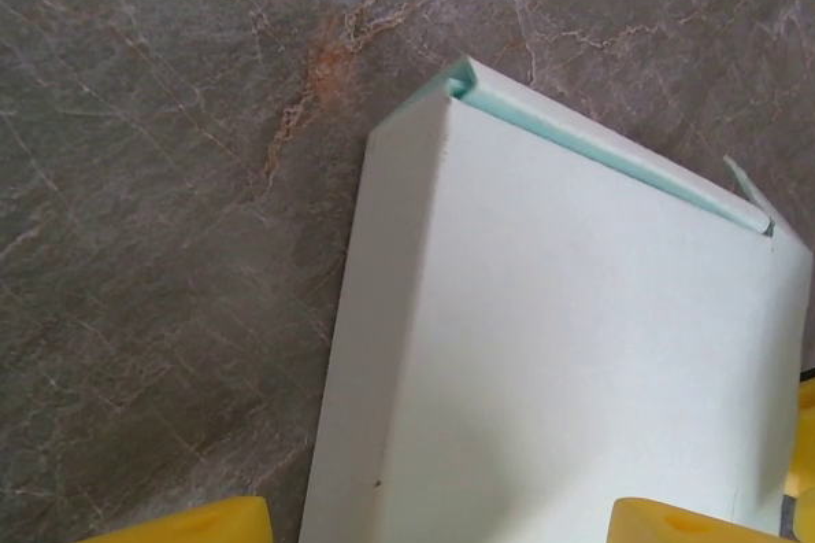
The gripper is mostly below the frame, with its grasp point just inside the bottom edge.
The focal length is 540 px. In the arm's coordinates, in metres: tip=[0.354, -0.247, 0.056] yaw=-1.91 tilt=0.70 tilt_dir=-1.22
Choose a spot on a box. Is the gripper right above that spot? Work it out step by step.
Box: pixel (575, 376)
Where the gripper would land: (434, 519)
Offset right in the image ~ 0.033 m
Offset up in the image ~ 0.022 m
Image right, in the arm's axes = (cos(yaw), sin(yaw)) = (cos(-1.91), sin(-1.91)) = (-0.333, -0.943)
Image up, in the arm's axes = (-sin(yaw), cos(yaw)) = (0.943, -0.333)
Move = offset right * image right + offset up * image up = 0.033 * (-0.333, -0.943) + 0.022 * (0.943, -0.333) = (0.010, -0.038) m
Target = tip + move = (0.354, -0.247) + (0.010, -0.038) = (0.364, -0.285) m
Distance to move = sqrt(0.010**2 + (-0.038)**2) = 0.039 m
Lined up (within 0.02 m)? 0.039 >= 0.02, so no
